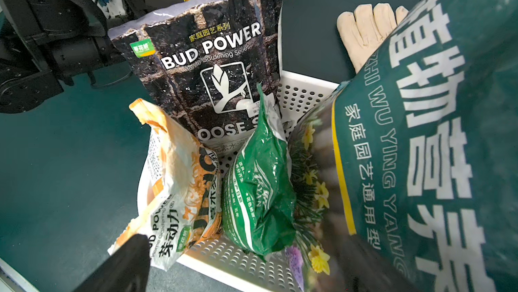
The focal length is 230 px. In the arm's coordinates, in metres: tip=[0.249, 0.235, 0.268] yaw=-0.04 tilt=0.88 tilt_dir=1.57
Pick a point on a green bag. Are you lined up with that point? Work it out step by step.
Green bag: pixel (257, 189)
Going straight down, the gripper lands at: (246, 237)
Gap right in the image ≈ 0.010 m
Gap up in the image ≈ 0.034 m
Image right, in the arm's axes = (cos(yaw), sin(yaw)) = (cos(-0.04), sin(-0.04)) = (0.999, -0.040)
Image up, in the arm's axes = (-sin(yaw), cos(yaw)) = (0.040, 0.999)
Move = gap right × image right + gap up × image up = 0.010 × (0.999, -0.040) + 0.034 × (0.040, 0.999) = (0.011, 0.034) m
New position = tip + move = (0.249, 0.235) + (0.011, 0.034) = (0.260, 0.269) m
Length of the move = √(0.011² + 0.034²) = 0.036 m
Lined up (within 0.02 m)? 0.036 ≥ 0.02, so no
